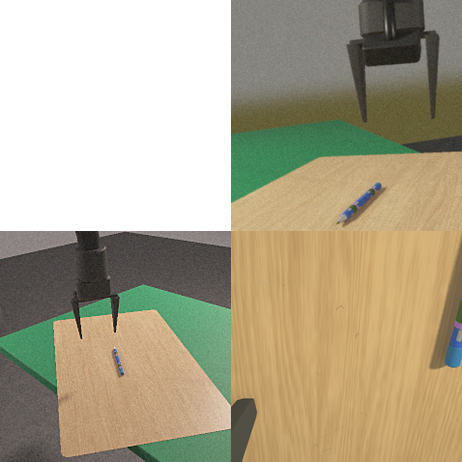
Depth of the spot at pixel (441, 239) from the viewer in cm? Round it. Reply in plain English.
Answer:
Judging by eye, the spot at pixel (441, 239) is 17cm from the camera.
How much depth separates the spot at pixel (354, 257) from the spot at pixel (311, 366) in cm? Round it. Reply in plain English.
Answer:
The extra depth of the spot at pixel (311, 366) over the spot at pixel (354, 257) is 3cm.
I want to know how far the spot at pixel (441, 239) is from the spot at pixel (283, 261). Report lengths in cm. Round it. Reply in plain English.
Answer:
Measured in 3D, the distance from the spot at pixel (441, 239) to the spot at pixel (283, 261) is 9cm.
Estimate how far from the lens the spot at pixel (298, 445) is. Report lengths in cm. Round it. Reply in plain English.
Answer:
The spot at pixel (298, 445) appears at a camera distance of 25cm.
Checking: how far is the spot at pixel (283, 261) from my camera right now in cm? Round it. Reply in plain English.
Answer:
Relative to the camera, the spot at pixel (283, 261) sits at a depth of 18cm.
Give me the range from the camera to the spot at pixel (281, 295). Report lengths in cm. Round it. Reply in plain English.
Answer:
The distance between the camera and the spot at pixel (281, 295) comes out to 19cm.
